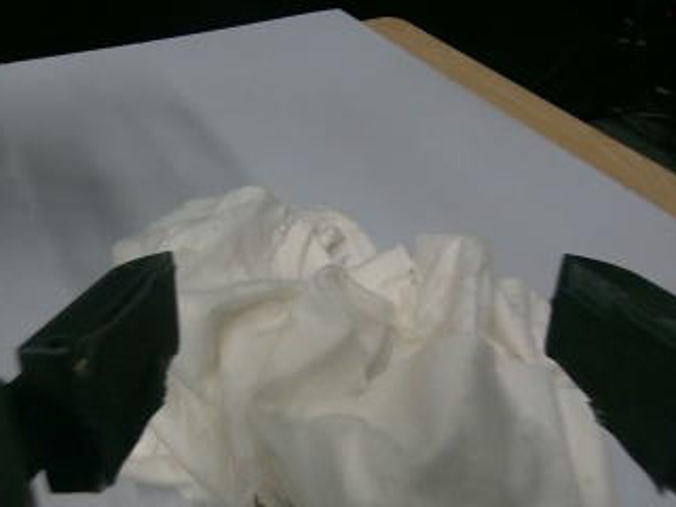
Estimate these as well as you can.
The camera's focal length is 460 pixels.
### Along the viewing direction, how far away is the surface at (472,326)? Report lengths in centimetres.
Close to 20.5cm.

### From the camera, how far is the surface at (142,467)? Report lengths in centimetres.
Its depth is about 18.9cm.

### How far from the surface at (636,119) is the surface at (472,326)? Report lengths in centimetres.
Somewhere around 195.3cm.

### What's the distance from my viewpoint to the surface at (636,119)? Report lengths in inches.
About 69.3in from the camera.

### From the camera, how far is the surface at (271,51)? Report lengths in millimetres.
The depth is 468mm.

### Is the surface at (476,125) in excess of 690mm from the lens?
no

